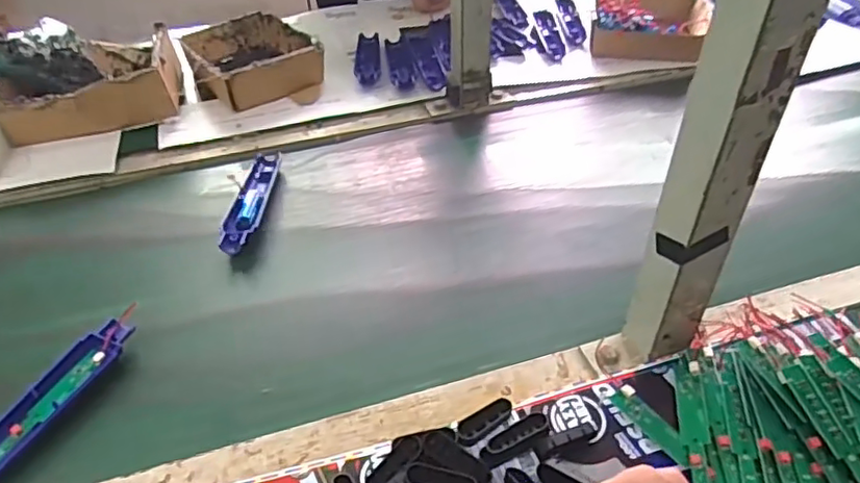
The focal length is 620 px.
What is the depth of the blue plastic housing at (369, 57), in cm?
94.1
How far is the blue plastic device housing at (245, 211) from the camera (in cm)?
69.2
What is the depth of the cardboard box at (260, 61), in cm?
90.8
